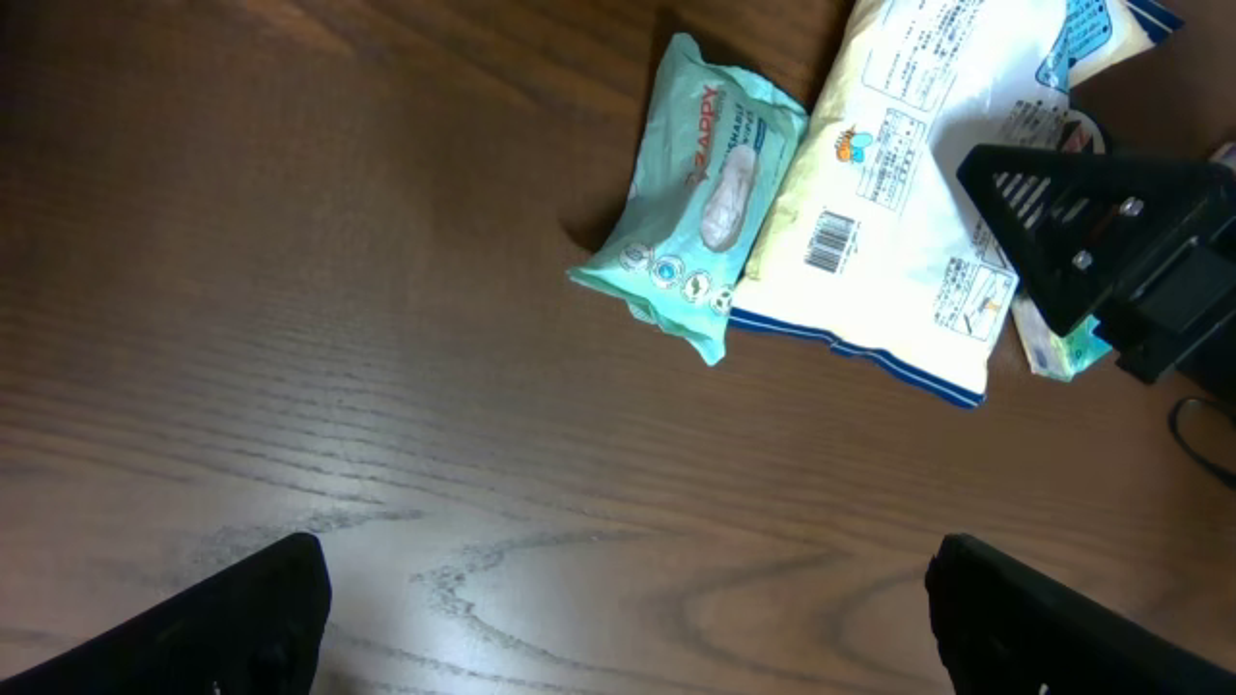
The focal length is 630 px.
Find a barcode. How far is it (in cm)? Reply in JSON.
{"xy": [835, 228], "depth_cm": 26.8}
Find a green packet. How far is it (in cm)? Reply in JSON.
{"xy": [723, 132], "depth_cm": 24.9}
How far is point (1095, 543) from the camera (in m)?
0.39
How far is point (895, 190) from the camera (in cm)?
26.9
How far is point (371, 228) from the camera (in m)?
0.26
